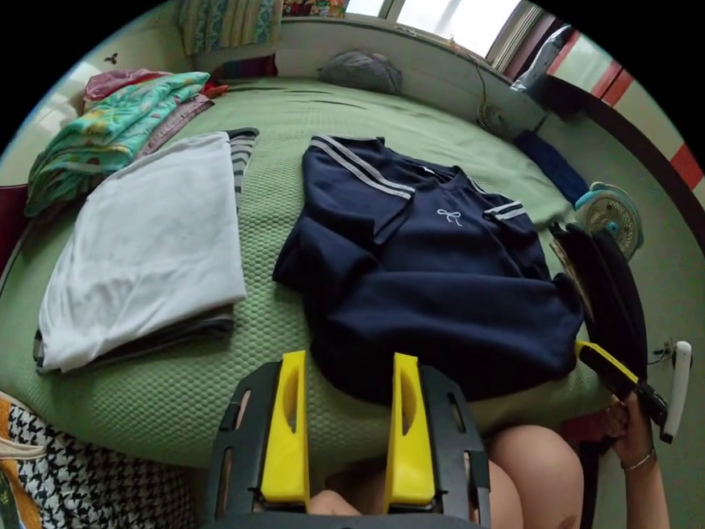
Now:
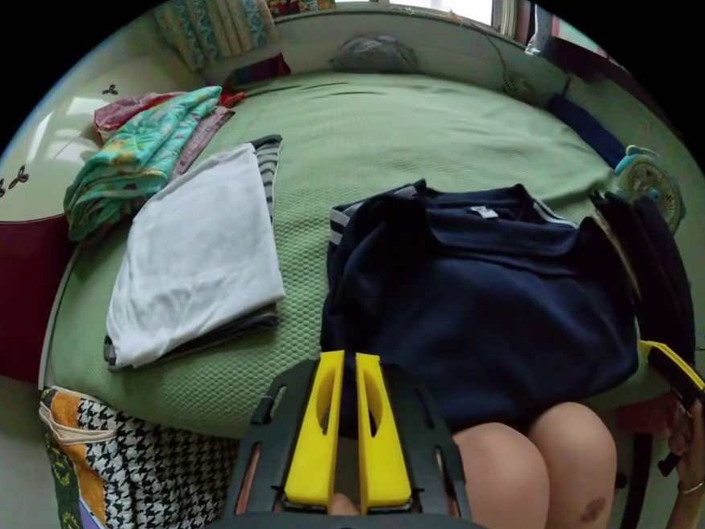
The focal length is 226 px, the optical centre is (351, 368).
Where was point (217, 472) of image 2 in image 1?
[156, 498]
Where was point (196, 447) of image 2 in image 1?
[132, 469]
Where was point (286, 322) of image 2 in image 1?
[244, 328]
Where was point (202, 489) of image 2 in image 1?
[142, 518]
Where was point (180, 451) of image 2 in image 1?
[115, 474]
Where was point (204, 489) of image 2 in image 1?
[144, 517]
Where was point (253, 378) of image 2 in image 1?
[201, 394]
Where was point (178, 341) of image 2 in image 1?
[113, 342]
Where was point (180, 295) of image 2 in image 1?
[121, 287]
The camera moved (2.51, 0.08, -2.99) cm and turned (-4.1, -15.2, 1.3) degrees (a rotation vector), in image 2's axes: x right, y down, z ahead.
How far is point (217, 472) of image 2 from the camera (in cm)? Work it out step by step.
Same point in image 1: (156, 498)
Lens distortion: too large to triangulate
Depth by eye ≈ 47.9 cm
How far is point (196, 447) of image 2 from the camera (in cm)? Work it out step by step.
Same point in image 1: (132, 469)
Lens distortion: too large to triangulate
Depth by eye ≈ 42.5 cm
